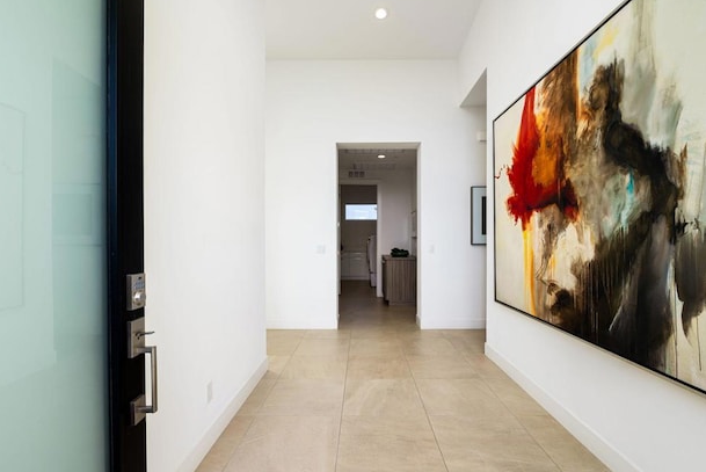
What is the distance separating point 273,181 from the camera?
5.48m

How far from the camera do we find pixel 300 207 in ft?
18.0

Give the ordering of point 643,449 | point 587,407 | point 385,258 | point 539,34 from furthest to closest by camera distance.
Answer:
point 385,258 → point 539,34 → point 587,407 → point 643,449

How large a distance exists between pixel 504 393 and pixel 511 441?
77 centimetres

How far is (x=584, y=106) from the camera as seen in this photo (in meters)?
2.20

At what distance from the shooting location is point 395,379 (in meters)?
3.46

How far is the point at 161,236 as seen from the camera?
1.80 m

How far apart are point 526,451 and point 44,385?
2.34 metres

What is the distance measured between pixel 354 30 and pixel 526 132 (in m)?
2.69

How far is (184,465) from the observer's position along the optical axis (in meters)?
1.98

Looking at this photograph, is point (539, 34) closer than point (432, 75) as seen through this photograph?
Yes

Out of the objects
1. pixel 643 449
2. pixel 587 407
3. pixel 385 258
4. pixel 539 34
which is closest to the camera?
pixel 643 449

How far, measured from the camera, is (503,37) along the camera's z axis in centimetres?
360

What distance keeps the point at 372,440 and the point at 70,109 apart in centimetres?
224

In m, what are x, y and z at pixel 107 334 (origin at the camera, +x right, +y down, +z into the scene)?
(-0.71, 0.29, 1.17)

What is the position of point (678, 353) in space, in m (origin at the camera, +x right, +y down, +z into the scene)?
(1.28, 0.46, 1.55)

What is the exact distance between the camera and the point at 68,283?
109cm

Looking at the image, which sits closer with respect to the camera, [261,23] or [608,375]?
[608,375]

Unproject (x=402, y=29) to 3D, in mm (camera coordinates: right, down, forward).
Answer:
(583, -2415, 4682)

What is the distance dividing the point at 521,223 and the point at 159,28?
271cm

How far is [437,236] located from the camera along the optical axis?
17.8 ft

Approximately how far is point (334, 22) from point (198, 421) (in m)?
4.22

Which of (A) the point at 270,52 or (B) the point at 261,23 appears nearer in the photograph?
(B) the point at 261,23
